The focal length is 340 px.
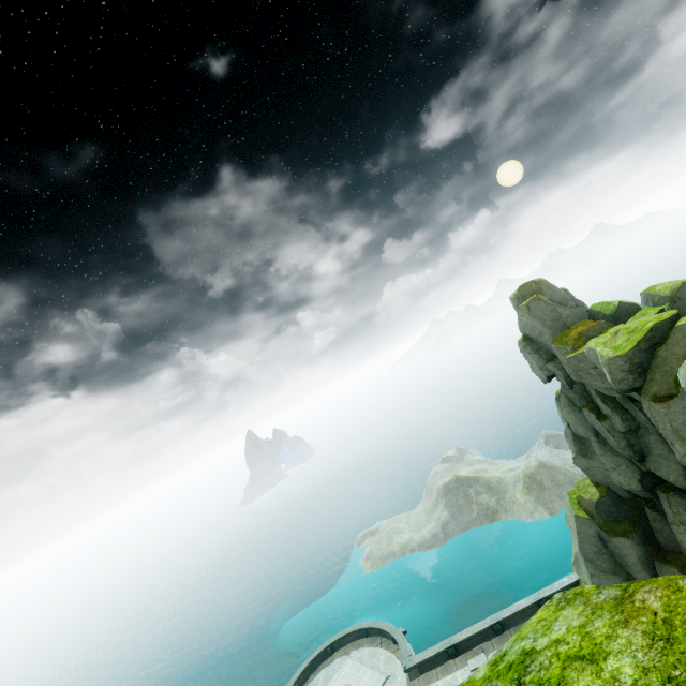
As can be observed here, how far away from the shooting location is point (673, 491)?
18.4 meters

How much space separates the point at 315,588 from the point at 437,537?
38.7m

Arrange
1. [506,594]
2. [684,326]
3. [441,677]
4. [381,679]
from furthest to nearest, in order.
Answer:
[506,594]
[381,679]
[441,677]
[684,326]

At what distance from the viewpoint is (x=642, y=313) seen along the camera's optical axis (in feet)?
52.2

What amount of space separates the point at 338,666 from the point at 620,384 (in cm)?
3307

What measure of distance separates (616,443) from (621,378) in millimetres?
7334

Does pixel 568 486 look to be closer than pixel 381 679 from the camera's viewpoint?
No

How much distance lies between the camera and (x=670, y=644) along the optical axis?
1.21 meters

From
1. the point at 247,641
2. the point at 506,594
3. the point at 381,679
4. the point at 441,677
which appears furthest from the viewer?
the point at 247,641

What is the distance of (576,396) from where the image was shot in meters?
20.9

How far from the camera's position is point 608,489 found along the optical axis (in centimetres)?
2250

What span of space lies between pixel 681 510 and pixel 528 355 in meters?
10.9

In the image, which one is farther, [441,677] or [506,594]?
[506,594]

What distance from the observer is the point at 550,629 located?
1555mm

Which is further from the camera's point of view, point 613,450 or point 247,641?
point 247,641

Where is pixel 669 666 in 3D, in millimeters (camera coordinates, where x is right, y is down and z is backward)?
(1105, 1094, -1161)

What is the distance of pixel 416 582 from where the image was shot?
5528cm

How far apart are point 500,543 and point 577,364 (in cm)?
4801

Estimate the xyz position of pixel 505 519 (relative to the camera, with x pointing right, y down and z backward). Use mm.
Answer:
(25758, 27968, -54406)

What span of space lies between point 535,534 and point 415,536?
20982mm

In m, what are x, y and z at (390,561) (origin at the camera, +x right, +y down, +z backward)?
(8.47, 38.75, -60.94)

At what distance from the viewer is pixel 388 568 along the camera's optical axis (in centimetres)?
6000

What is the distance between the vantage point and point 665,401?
12.7m
